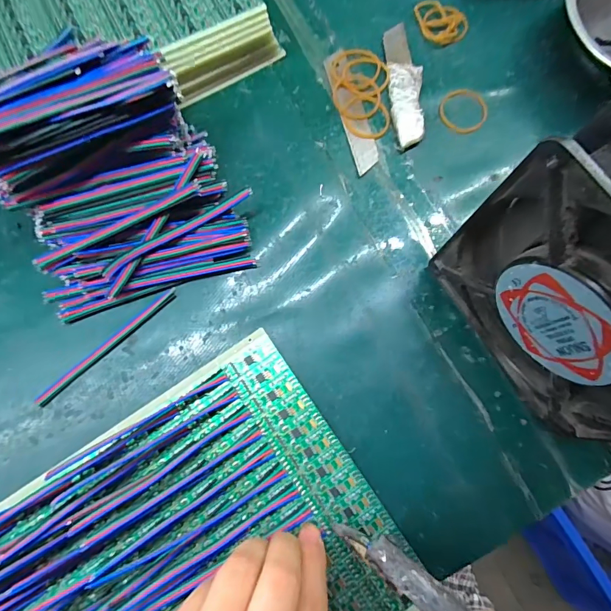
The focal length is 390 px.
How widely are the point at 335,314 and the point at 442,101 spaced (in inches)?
6.61

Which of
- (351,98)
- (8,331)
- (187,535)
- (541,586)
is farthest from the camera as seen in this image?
(541,586)

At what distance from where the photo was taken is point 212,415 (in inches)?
8.46

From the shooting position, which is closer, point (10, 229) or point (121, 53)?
point (121, 53)

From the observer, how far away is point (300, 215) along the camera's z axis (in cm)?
24.3

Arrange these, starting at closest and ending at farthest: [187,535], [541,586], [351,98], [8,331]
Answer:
[187,535], [8,331], [351,98], [541,586]

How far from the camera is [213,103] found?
265mm

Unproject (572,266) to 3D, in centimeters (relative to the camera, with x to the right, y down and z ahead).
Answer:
(10.2, -1.5, 14.7)

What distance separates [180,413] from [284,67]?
24.1 centimetres

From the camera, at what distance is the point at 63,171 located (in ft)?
0.669

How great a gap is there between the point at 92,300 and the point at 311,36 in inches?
9.30

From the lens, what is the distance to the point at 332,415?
217mm

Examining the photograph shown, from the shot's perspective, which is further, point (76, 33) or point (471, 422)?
point (76, 33)

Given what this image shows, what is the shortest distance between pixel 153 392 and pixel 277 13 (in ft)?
0.915

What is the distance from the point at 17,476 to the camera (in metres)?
0.210

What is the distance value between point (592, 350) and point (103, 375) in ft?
0.796

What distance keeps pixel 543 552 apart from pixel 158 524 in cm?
90.3

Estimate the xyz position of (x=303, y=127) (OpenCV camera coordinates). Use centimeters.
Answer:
(-0.1, -12.0, 26.0)

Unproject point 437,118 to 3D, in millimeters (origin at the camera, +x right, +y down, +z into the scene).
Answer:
(90, -127, 263)

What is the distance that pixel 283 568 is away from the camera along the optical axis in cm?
15.4

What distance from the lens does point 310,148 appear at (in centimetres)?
25.6

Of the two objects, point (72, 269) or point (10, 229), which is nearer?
point (72, 269)

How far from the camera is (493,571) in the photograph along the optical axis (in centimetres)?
86.7
